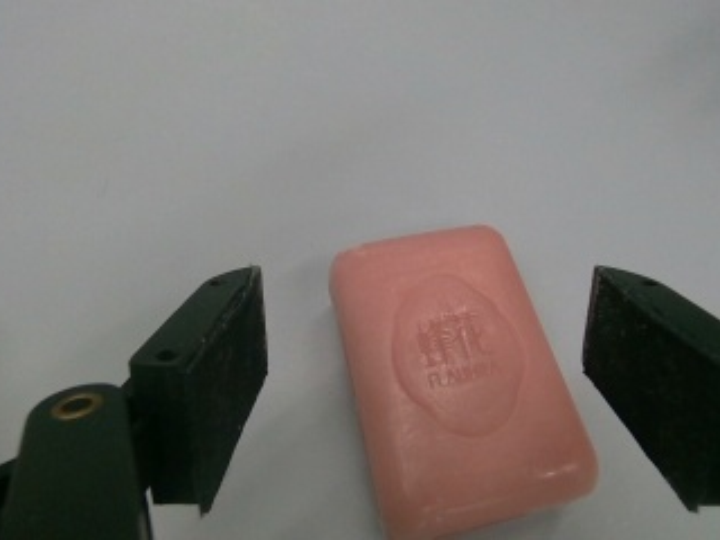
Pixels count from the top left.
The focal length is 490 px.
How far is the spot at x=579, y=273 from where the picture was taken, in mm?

It's about 166 millimeters away.

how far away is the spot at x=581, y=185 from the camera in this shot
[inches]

Looks like 7.3 inches.

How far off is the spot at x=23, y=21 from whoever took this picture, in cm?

Its depth is about 23.0 centimeters.

